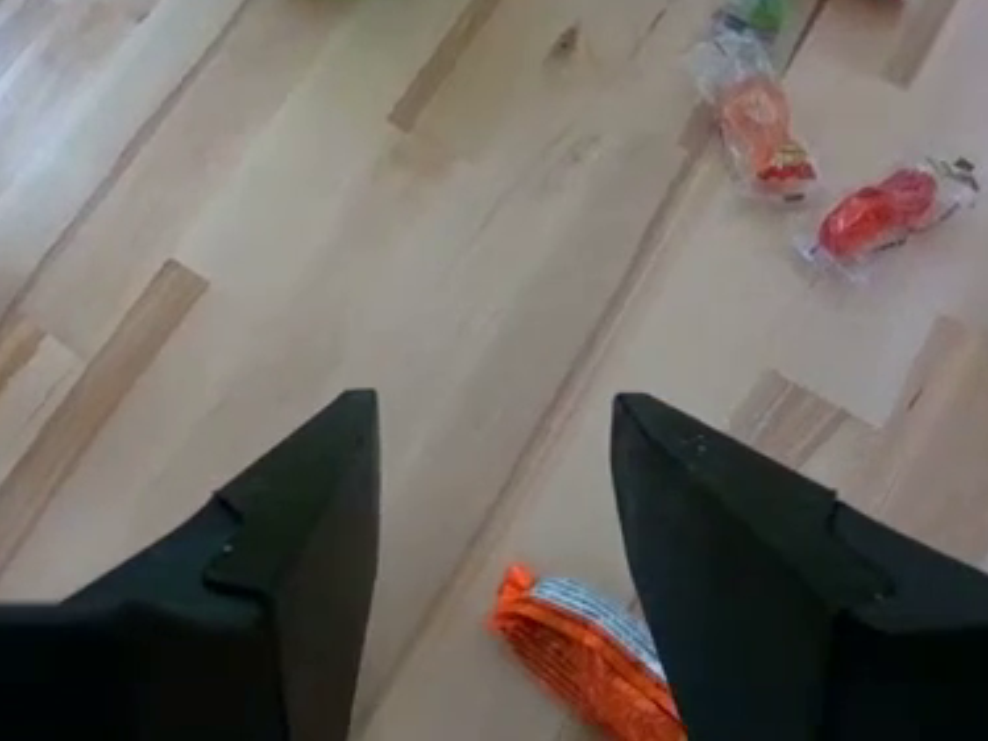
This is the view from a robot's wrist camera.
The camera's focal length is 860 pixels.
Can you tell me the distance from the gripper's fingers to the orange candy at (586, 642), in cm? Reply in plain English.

Right now, the orange candy at (586, 642) is 18.3 centimetres from the gripper tips.

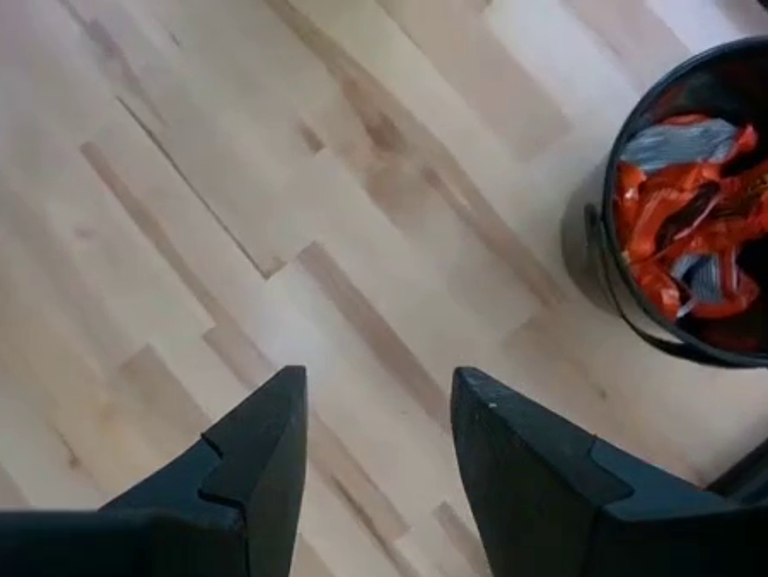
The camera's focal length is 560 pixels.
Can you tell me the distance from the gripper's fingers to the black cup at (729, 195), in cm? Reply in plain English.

Right now, the black cup at (729, 195) is 29.3 centimetres from the gripper tips.

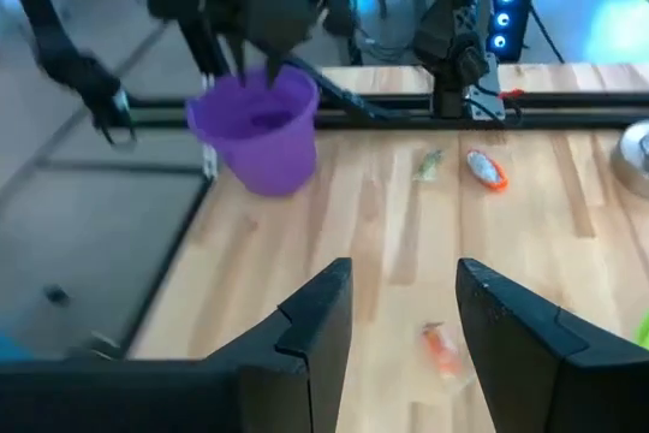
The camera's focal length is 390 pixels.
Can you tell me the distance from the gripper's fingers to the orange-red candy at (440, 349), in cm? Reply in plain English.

Right now, the orange-red candy at (440, 349) is 33.2 centimetres from the gripper tips.

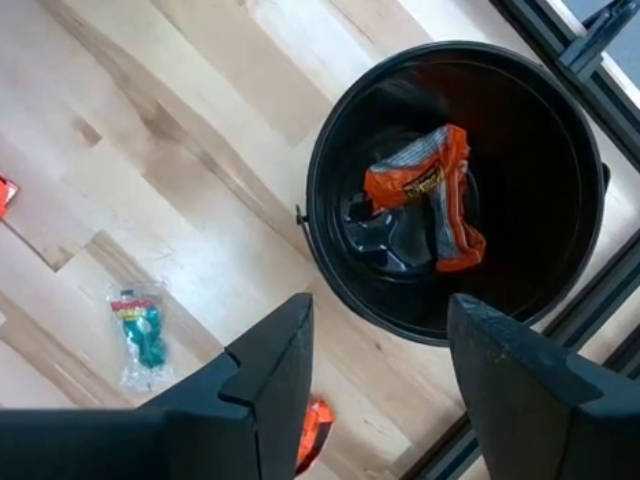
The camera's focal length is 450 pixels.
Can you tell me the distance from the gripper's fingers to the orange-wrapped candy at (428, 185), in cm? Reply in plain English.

Right now, the orange-wrapped candy at (428, 185) is 20.3 centimetres from the gripper tips.

